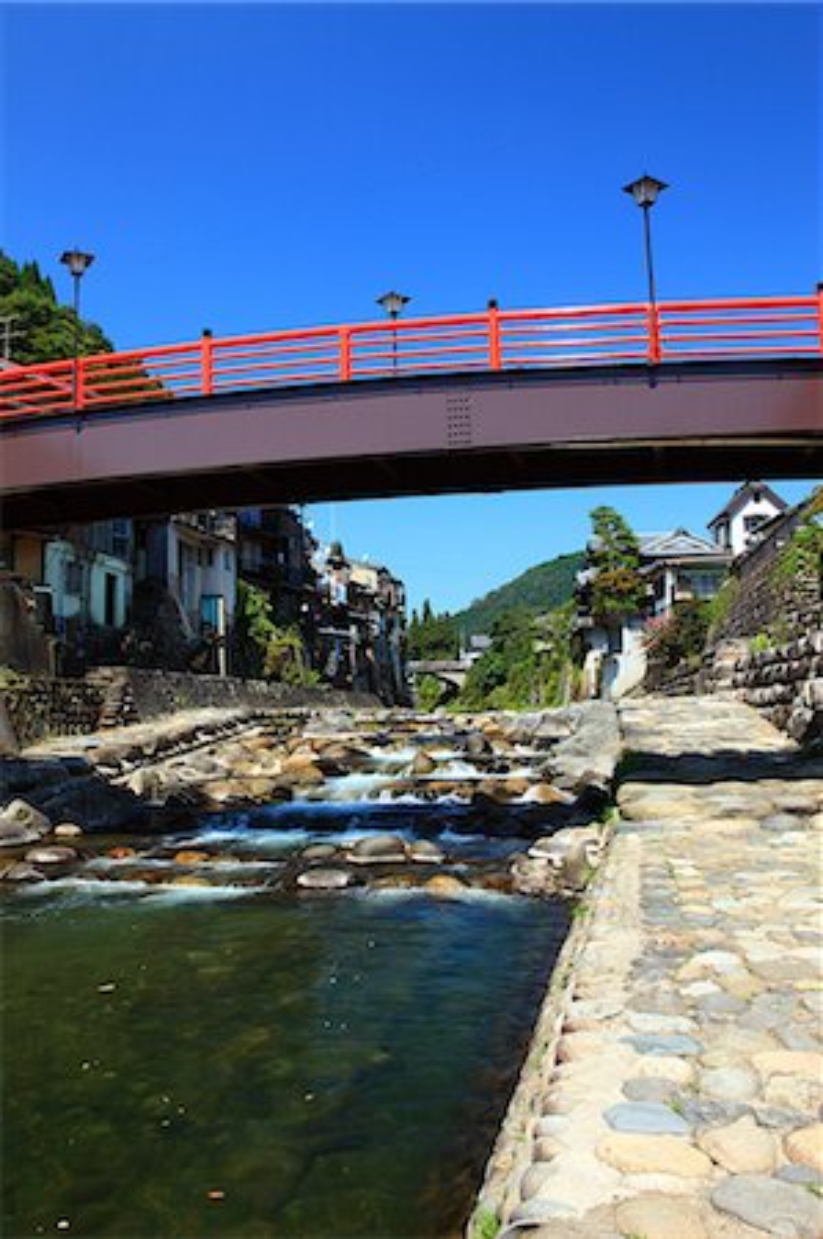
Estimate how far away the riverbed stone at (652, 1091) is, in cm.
366.4
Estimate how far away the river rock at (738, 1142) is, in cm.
318.2
